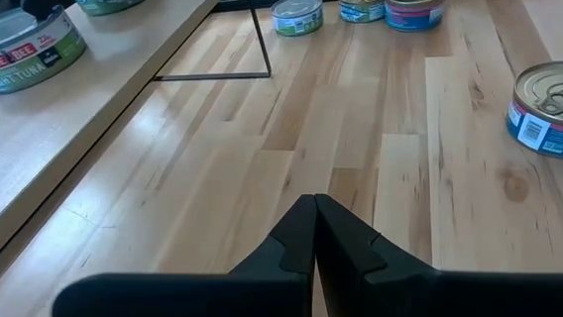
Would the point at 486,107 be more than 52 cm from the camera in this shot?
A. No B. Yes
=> A.
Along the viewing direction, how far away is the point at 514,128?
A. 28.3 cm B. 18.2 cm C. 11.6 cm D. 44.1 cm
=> A.
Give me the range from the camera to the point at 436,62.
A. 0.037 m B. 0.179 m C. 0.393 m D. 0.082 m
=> C.
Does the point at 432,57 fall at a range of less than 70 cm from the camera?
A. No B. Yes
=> B.
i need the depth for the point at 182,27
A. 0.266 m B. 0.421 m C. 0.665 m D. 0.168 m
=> A.
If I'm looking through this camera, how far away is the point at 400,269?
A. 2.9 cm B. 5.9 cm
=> B.
